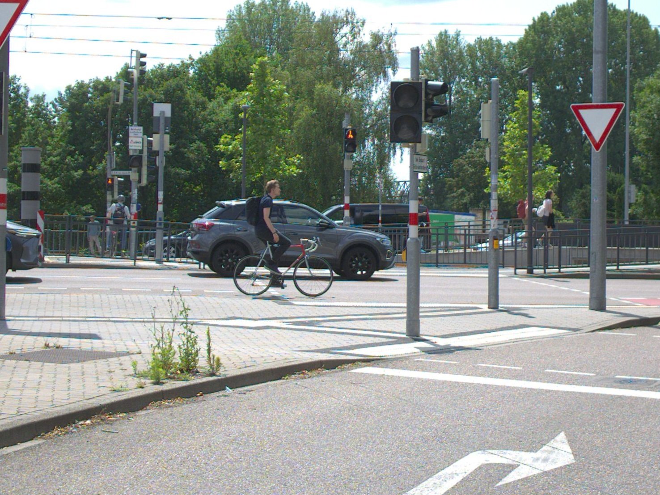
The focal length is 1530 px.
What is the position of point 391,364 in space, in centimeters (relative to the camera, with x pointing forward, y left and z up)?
(1568, -63, -119)

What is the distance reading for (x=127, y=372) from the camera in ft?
43.2

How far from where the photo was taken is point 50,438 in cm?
1000

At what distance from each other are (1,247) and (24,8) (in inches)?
316

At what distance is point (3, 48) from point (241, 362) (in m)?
7.25

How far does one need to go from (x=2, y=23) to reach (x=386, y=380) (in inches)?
324

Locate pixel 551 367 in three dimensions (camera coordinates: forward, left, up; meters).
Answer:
(15.94, -2.30, -1.24)

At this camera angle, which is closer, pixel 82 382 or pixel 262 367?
pixel 82 382

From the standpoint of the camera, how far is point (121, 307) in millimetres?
21924

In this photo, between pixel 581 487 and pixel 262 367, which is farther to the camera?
pixel 262 367

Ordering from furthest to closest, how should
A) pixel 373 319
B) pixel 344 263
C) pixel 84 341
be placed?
pixel 344 263, pixel 373 319, pixel 84 341

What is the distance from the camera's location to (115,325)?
1945 cm

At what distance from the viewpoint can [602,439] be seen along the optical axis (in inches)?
435

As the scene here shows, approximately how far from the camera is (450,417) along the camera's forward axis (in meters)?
11.9

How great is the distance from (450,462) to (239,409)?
94.9 inches

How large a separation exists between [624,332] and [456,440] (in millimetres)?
10434

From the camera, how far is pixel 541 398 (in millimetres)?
13139

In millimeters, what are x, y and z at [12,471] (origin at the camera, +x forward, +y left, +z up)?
(8838, 1829, -1280)

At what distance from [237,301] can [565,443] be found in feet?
42.5

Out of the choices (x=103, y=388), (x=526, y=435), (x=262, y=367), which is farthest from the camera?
(x=262, y=367)

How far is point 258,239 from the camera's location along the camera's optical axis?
25.1m

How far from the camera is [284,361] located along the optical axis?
14.7 m

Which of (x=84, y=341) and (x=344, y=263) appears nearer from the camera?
(x=84, y=341)
